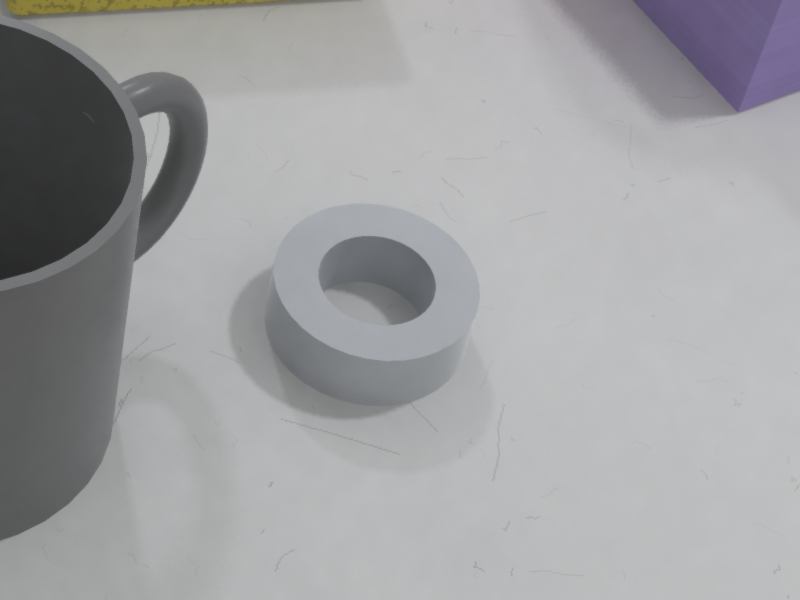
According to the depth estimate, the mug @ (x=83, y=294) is 51 cm from the camera.
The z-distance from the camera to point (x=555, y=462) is 61 cm.
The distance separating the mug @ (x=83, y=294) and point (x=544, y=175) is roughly 21 cm.
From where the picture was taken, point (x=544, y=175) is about 68 cm away.
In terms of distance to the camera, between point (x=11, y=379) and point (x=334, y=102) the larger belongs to point (x=334, y=102).
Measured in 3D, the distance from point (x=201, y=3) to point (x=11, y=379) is 22 cm.
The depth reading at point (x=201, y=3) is 70 cm.
